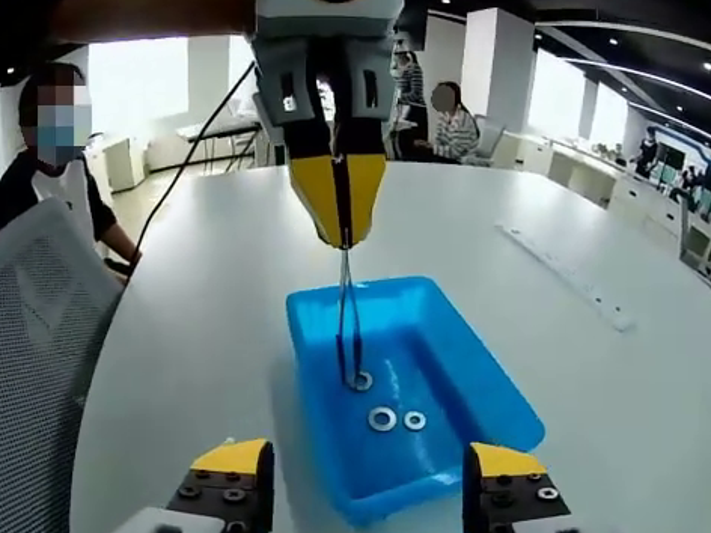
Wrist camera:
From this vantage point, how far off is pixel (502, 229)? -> It's 513 mm away.
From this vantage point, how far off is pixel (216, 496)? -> It's 63 mm away.
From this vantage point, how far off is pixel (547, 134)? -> It's 4116 mm away.
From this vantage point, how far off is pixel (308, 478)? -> It's 162 mm away.
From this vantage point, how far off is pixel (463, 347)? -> It's 214 mm away.
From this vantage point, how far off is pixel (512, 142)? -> It's 3308 mm away.
